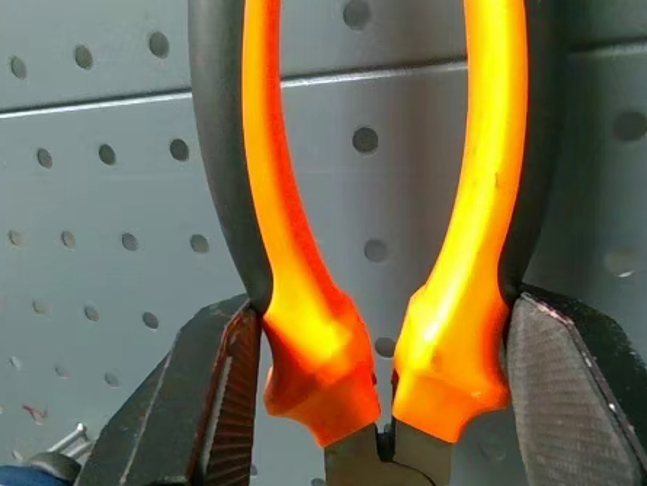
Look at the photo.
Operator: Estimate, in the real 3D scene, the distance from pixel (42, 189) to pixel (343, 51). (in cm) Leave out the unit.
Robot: 11.2
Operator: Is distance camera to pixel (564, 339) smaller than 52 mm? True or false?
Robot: false
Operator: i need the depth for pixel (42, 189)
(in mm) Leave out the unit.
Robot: 185
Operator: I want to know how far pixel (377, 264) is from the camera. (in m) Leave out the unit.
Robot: 0.148
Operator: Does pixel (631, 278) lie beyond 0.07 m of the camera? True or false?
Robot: true
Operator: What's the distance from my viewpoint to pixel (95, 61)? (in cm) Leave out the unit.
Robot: 15.8
